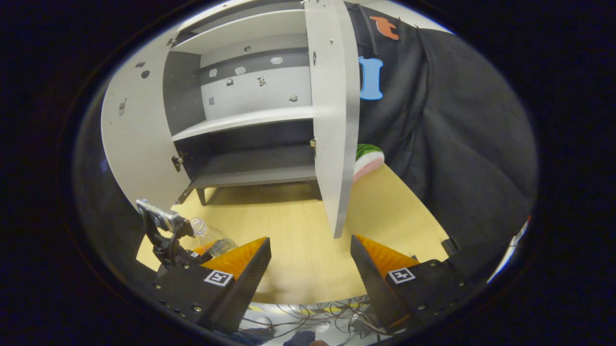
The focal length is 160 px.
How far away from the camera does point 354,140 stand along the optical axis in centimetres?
16.6

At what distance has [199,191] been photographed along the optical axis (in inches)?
20.70

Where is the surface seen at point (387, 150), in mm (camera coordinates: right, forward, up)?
(537, 940, 207)

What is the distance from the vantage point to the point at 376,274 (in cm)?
7.5

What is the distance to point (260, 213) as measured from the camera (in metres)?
0.54

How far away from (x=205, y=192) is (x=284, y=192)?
42.3cm

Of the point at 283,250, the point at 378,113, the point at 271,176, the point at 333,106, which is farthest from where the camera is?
the point at 378,113

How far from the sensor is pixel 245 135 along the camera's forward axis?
645 mm

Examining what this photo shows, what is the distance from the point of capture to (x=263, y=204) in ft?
1.88

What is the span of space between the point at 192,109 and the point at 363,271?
782 millimetres

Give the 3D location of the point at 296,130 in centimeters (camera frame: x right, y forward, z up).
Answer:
(-5.5, 65.9, 23.6)

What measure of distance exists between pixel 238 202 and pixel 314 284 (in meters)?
0.47

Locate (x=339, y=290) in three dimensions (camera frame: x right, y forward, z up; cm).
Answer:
(7.5, 27.3, -32.0)

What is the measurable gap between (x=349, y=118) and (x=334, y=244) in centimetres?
39.2

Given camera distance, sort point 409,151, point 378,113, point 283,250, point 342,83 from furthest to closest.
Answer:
point 409,151
point 378,113
point 283,250
point 342,83

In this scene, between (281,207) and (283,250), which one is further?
(281,207)

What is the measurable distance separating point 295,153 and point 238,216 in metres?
0.37

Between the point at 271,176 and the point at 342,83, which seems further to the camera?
the point at 271,176

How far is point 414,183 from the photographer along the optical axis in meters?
0.98

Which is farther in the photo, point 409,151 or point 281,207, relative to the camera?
point 409,151

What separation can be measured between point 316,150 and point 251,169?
289 millimetres

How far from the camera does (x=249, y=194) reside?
2.067 feet

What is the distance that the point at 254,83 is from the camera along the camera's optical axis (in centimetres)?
52.8
